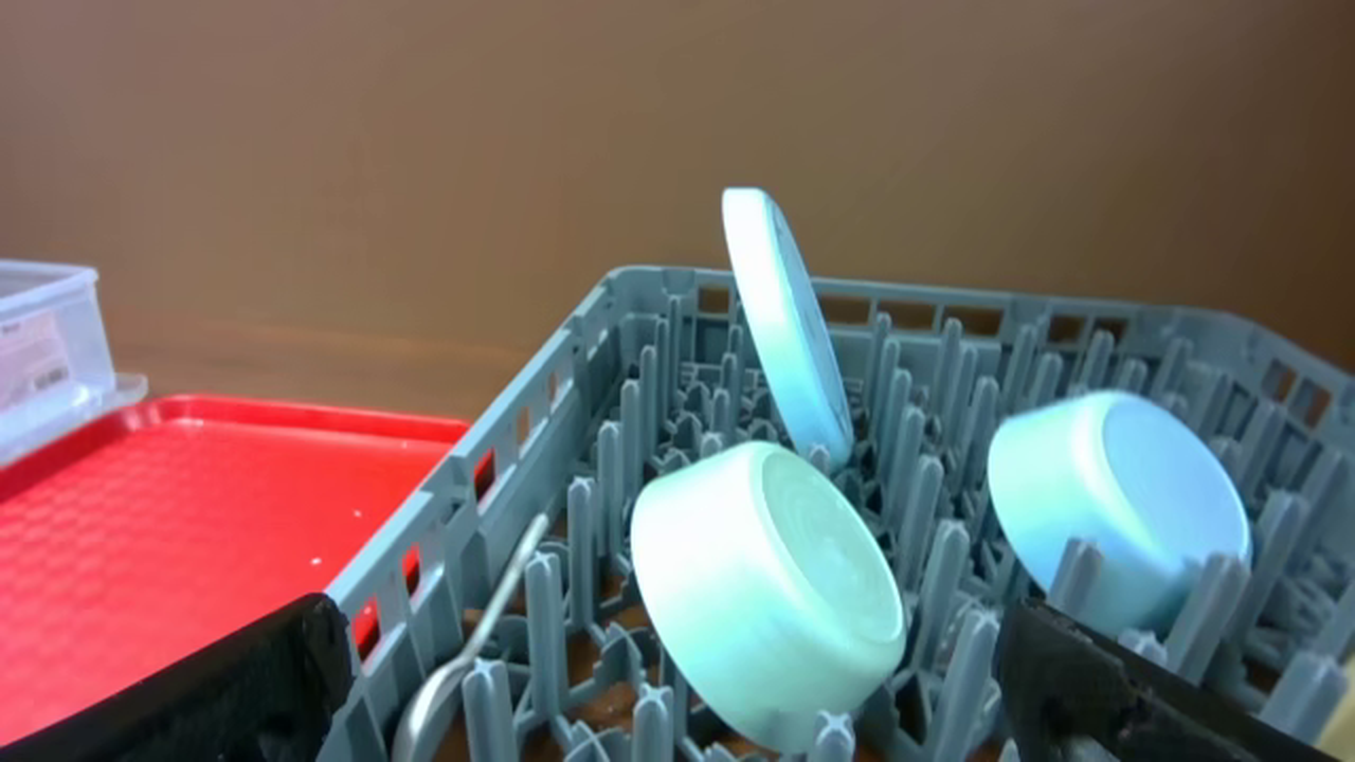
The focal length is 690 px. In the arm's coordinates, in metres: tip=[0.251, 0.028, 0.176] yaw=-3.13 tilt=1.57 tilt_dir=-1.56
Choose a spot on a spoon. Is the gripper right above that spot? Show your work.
Spoon: pixel (485, 623)
Spot straight below the gripper: below the image
Offset right in the image ≈ -0.077 m
Offset up in the image ≈ 0.159 m
Image right, in the arm's axes = (cos(yaw), sin(yaw)) = (cos(-3.13), sin(-3.13)) = (-1.000, -0.012)
Image up, in the arm's axes = (-sin(yaw), cos(yaw)) = (0.012, -1.000)
Move = offset right × image right + offset up × image up = -0.077 × (-1.000, -0.012) + 0.159 × (0.012, -1.000) = (0.079, -0.158) m
Target = tip + move = (0.251, 0.028) + (0.079, -0.158) = (0.330, -0.130) m
Length of the move = √(0.079² + (-0.158)²) = 0.177 m
Lined up (within 0.02 m)? 0.177 ≥ 0.02, so no
